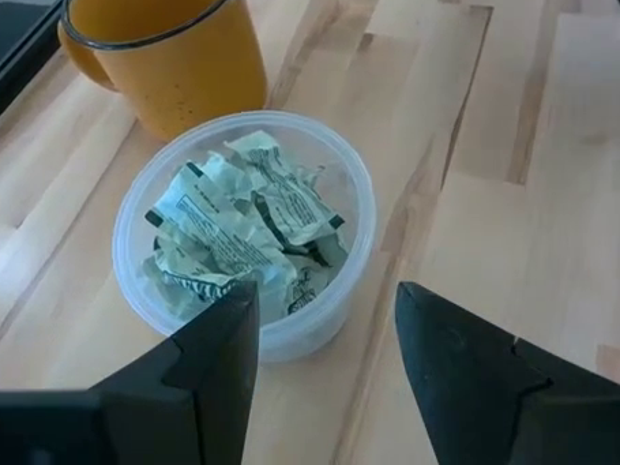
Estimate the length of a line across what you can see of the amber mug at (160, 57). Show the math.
Actual span ≈ 13.5 cm
Edges: (70, 57), (260, 57)
Span in pixels = 260 - 70 = 190 px
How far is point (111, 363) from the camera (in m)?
0.244
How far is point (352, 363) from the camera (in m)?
0.221
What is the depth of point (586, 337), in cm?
20.7
